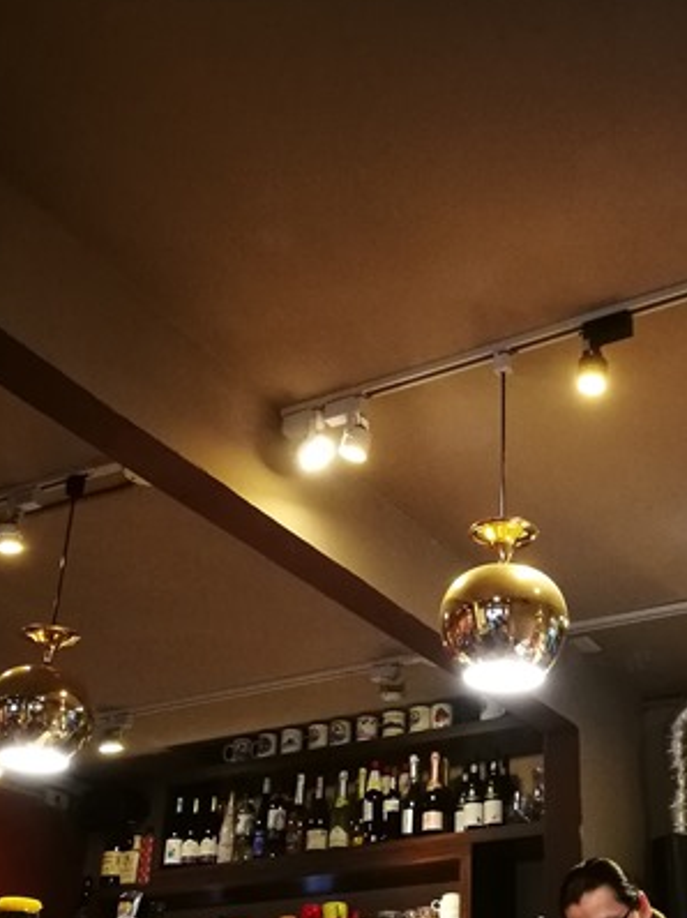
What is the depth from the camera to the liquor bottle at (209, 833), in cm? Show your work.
Opposite edges: (211, 795), (204, 863)
True size across the view: about 27.4 cm
Apparent size = sqrt((211 - 204)^2 + (863 - 795)^2) = 68 px
Focal length: about 1290 px
Depth = focal length * true size / apparent size = 1290 * 27.4 / 68 = 519.8 cm
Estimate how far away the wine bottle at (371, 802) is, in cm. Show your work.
Opposite edges: (373, 762), (373, 843)
True size across the view: about 30.2 cm
Apparent size = 843 - 762 = 81 px
Depth = focal length * true size / apparent size = 1290 * 30.2 / 81 = 481.0 cm
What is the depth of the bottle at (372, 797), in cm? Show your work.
Opposite edges: (372, 763), (371, 843)
True size across the view: about 29.7 cm
Apparent size = sqrt((372 - 371)^2 + (843 - 763)^2) = 80 px
Depth = focal length * true size / apparent size = 1290 * 29.7 / 80 = 478.9 cm
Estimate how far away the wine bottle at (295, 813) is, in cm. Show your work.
Opposite edges: (297, 773), (296, 853)
True size across the view: about 32.6 cm
Apparent size = sqrt((297 - 296)^2 + (853 - 773)^2) = 80 px
Depth = focal length * true size / apparent size = 1290 * 32.6 / 80 = 525.7 cm
